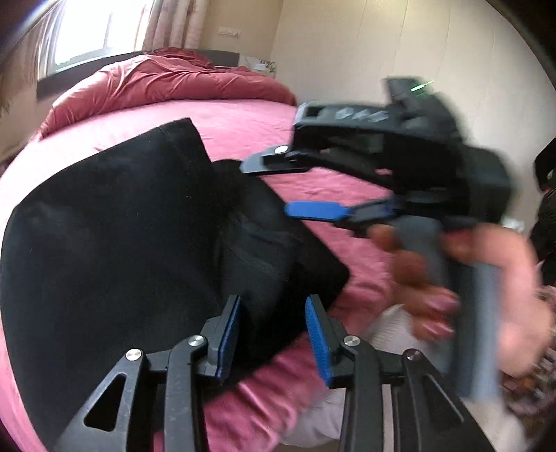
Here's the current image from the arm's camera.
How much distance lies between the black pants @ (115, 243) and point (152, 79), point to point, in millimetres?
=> Approx. 1221 millimetres.
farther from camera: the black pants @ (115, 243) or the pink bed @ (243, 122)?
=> The pink bed.
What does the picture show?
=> A dark garment lies on pink bedding while a hand holds a black gripper device with blue-tipped jaws over it.
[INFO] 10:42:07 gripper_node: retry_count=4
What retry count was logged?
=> 4 retries
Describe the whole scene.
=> A piece of black clothing is spread over pink bedding, with a bunched-up red cover further back near a window and curtains. On the right, a blurry hand holds a black device with a blue tip. Two more dark jaws with blue edges reach in from the bottom of the view.
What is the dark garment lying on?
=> A bed with pink bedding.
